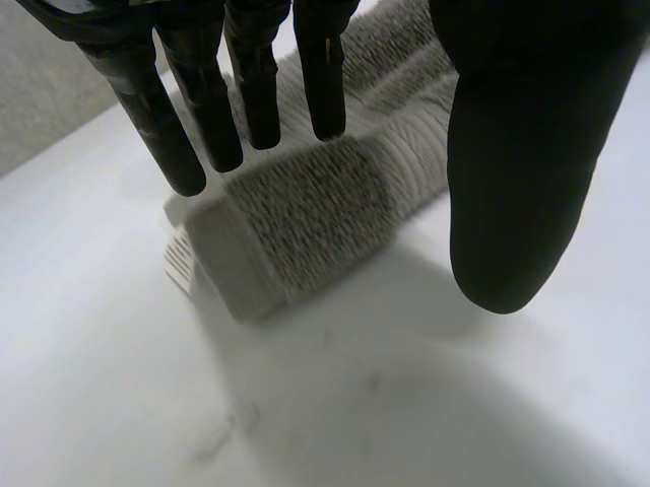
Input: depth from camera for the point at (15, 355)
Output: In this image, the depth of the point at (15, 355) is roughly 209 millimetres.
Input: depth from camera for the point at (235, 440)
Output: In this image, the depth of the point at (235, 440) is roughly 123 millimetres.
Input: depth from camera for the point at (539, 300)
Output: In this image, the depth of the point at (539, 300) is roughly 115 millimetres.
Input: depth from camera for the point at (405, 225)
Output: In this image, the depth of the point at (405, 225) is roughly 157 millimetres.
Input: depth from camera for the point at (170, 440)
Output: In this image, the depth of the point at (170, 440) is roughly 133 millimetres.
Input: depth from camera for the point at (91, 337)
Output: In this image, the depth of the point at (91, 337) is roughly 192 millimetres.
